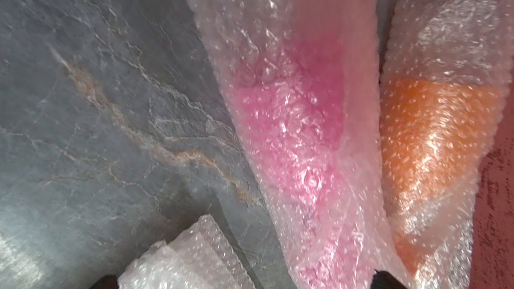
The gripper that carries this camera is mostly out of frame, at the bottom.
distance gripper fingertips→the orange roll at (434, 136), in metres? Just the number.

0.192

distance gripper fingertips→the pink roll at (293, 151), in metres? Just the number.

0.070

